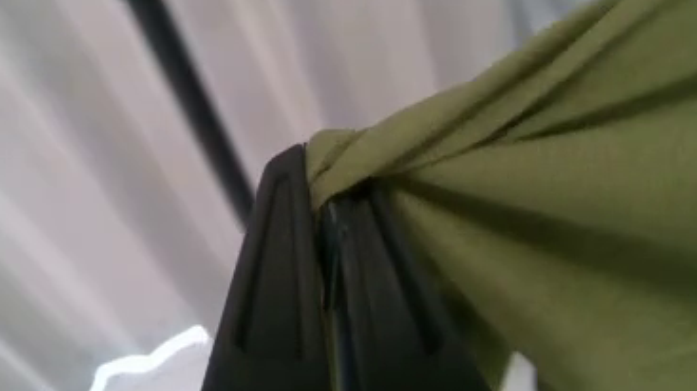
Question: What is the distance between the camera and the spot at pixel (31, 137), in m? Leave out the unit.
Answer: 1.00

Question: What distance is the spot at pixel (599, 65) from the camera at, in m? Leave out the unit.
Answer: 0.11

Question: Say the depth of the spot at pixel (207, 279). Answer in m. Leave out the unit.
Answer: 1.39

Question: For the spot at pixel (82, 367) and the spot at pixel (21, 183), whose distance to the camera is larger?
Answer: spot at pixel (82, 367)

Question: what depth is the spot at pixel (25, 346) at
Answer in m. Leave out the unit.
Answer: 1.30

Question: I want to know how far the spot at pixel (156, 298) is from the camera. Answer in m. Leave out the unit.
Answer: 1.36

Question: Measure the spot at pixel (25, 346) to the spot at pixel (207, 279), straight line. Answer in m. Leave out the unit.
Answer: 0.43

